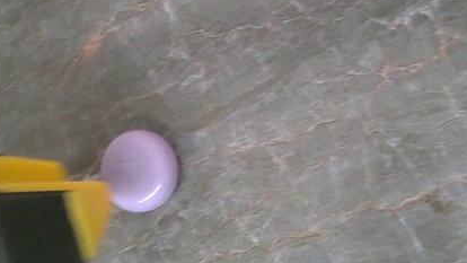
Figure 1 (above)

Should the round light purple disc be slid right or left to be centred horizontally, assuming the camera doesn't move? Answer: Right
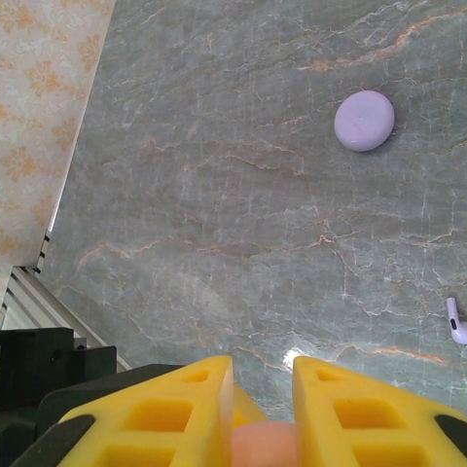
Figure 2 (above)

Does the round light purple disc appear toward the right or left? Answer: Right
